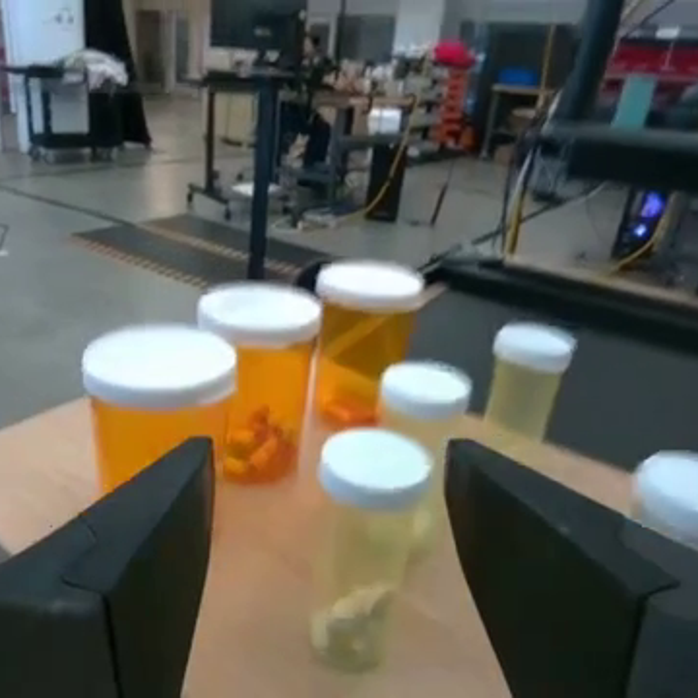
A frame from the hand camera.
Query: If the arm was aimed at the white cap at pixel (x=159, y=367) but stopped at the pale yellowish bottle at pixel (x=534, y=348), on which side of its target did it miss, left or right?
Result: right
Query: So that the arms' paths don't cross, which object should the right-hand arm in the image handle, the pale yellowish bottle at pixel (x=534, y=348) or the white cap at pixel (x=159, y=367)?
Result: the pale yellowish bottle
